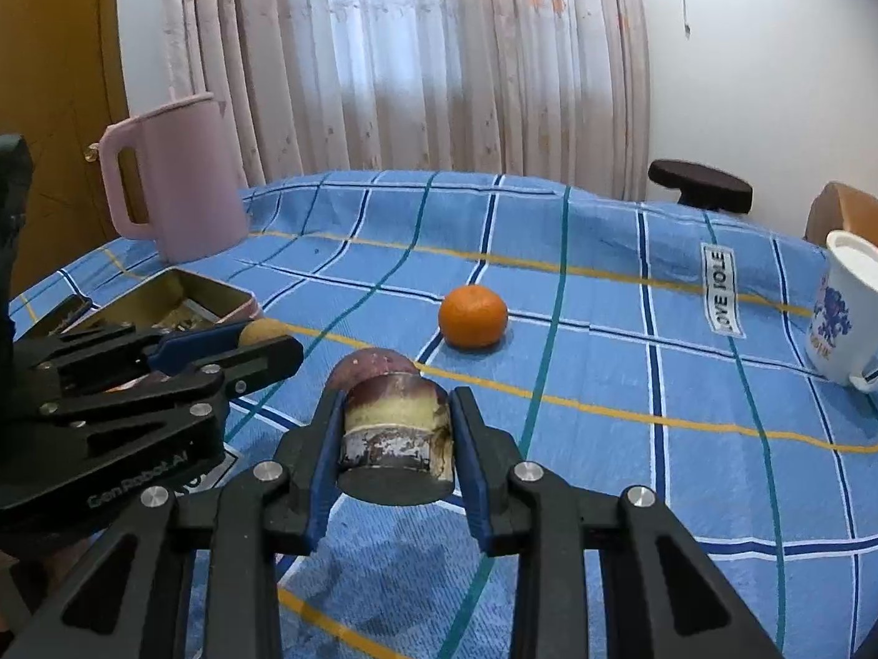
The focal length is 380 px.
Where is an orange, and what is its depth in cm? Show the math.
Pixel: (470, 315)
Opposite edges: (438, 316), (507, 316)
Span in pixels = 507 − 438 = 69 px
True span ≈ 4.6 cm
Distance from the camera = focal length × true span ÷ span in pixels = 380 × 4.6 ÷ 69 = 25.3 cm
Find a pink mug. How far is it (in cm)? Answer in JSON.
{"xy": [179, 143], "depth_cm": 39.7}
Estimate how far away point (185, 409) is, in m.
0.097
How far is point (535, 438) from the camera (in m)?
0.181
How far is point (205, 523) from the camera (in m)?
0.063
